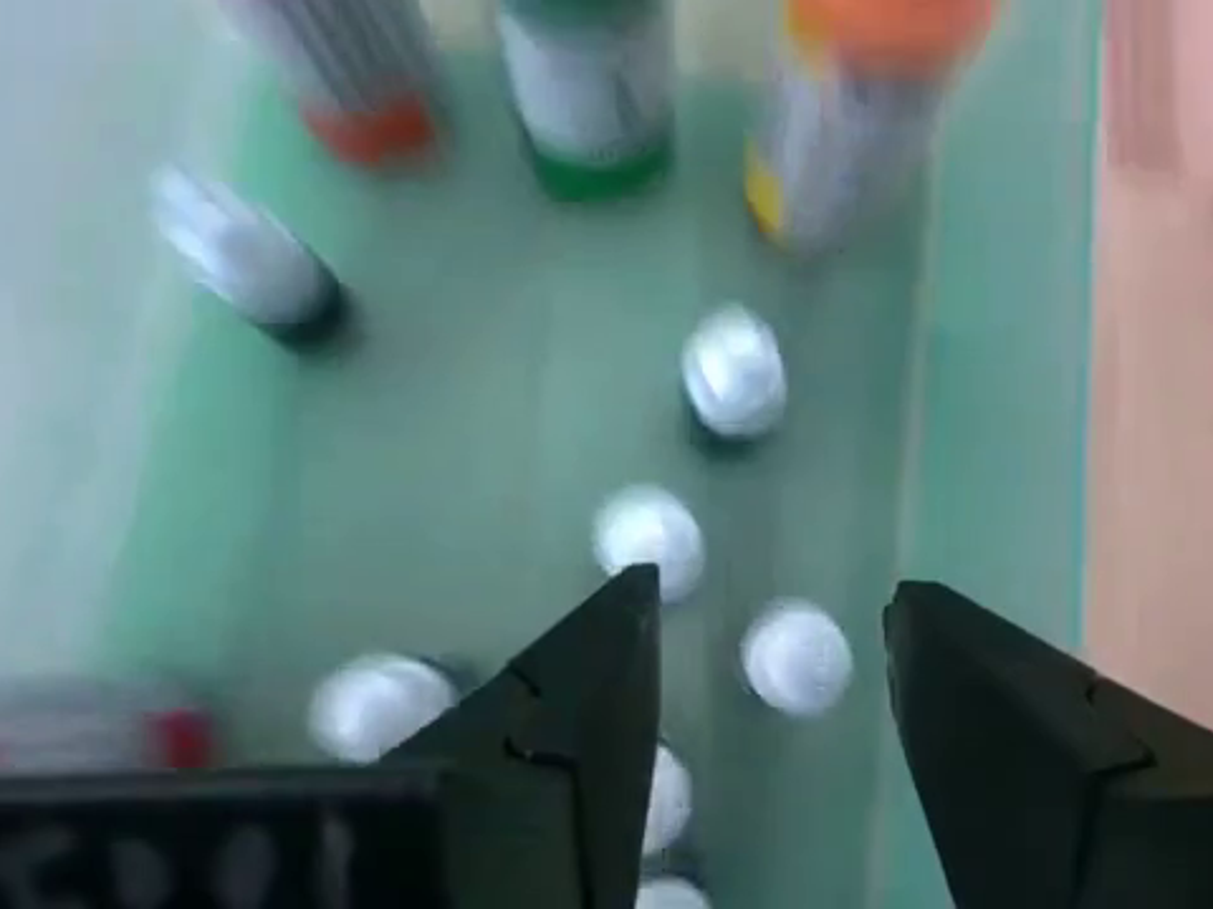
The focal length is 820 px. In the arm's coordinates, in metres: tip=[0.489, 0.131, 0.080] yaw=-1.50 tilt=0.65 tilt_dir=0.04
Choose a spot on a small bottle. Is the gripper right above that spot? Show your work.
Small bottle: pixel (251, 261)
Where the gripper would land: (753, 641)
Gap right in the image ~ -0.093 m
Gap up in the image ~ 0.065 m
Image right, in the arm's axes = (cos(yaw), sin(yaw)) = (cos(-1.50), sin(-1.50)) = (0.071, -0.997)
Image up, in the arm's axes = (-sin(yaw), cos(yaw)) = (0.997, 0.071)
Move = gap right * image right + gap up * image up = -0.093 * (0.071, -0.997) + 0.065 * (0.997, 0.071) = (0.058, 0.097) m
New position = tip + move = (0.489, 0.131) + (0.058, 0.097) = (0.547, 0.228) m
Distance to move = sqrt(0.058**2 + 0.097**2) = 0.113 m
Lined up (within 0.02 m)? 0.113 >= 0.02, so no
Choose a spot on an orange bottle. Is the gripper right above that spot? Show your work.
Orange bottle: pixel (873, 51)
Where the gripper would land: (753, 641)
Gap right in the image ~ 0.015 m
Gap up in the image ~ 0.084 m
Image right, in the arm's axes = (cos(yaw), sin(yaw)) = (cos(-1.50), sin(-1.50)) = (0.071, -0.997)
Image up, in the arm's axes = (-sin(yaw), cos(yaw)) = (0.997, 0.071)
Move = gap right * image right + gap up * image up = 0.015 * (0.071, -0.997) + 0.084 * (0.997, 0.071) = (0.085, -0.009) m
New position = tip + move = (0.489, 0.131) + (0.085, -0.009) = (0.574, 0.122) m
Distance to move = sqrt(0.085**2 + (-0.009)**2) = 0.085 m
Lined up (within 0.02 m)? 0.085 >= 0.02, so no
